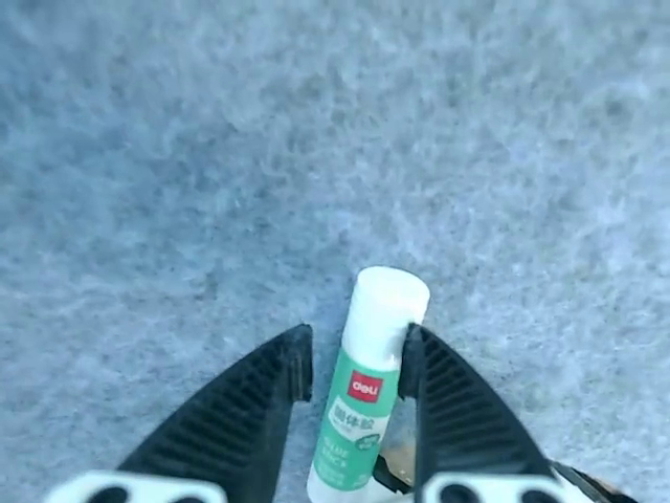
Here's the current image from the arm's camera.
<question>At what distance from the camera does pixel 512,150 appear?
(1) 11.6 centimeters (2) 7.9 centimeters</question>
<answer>1</answer>
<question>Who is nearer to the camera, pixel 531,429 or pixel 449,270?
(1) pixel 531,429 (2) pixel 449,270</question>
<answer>2</answer>
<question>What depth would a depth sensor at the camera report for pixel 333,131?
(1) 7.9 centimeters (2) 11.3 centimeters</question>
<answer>2</answer>
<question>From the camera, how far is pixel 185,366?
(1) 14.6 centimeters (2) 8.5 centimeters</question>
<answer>1</answer>
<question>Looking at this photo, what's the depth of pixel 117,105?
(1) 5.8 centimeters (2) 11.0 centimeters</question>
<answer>2</answer>
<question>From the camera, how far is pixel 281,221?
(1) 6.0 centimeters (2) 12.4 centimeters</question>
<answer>2</answer>
